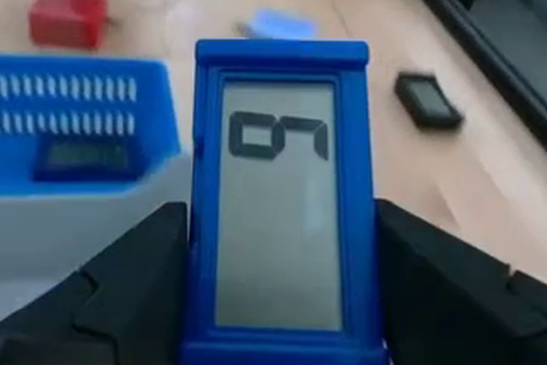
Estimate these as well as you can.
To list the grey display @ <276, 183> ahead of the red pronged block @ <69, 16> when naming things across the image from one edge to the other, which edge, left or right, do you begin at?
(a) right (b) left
(a) right
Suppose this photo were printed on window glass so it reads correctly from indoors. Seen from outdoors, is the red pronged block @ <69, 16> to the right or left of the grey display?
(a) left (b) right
(b) right
